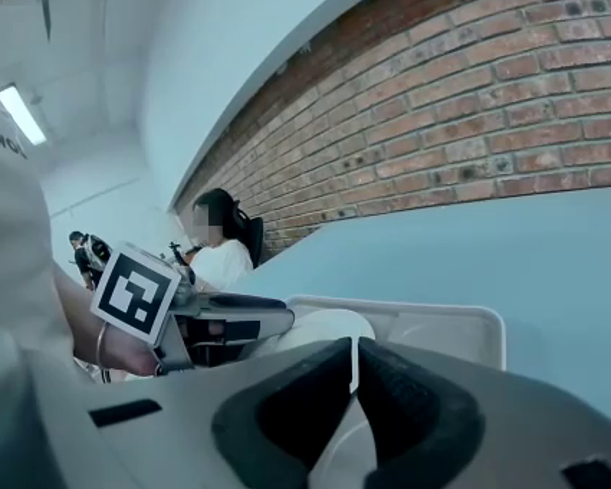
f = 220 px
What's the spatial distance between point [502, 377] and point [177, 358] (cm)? Taking depth into account, point [502, 377] and point [177, 358] are 22.6cm apart.
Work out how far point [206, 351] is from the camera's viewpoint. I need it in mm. The estimated depth of point [206, 351] from the camera is 218mm.
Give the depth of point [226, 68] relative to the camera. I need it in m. The range from the camera to point [226, 68] is 0.812m.
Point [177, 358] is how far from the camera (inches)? The camera sees point [177, 358] at a depth of 6.9in.
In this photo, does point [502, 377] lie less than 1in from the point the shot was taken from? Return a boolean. false
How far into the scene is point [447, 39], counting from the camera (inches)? From the viewpoint of this photo, point [447, 39] is 13.3in away.
